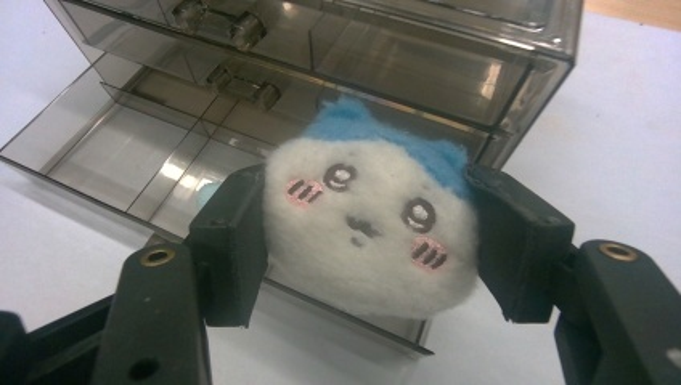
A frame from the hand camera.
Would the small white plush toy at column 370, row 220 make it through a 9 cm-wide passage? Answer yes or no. yes
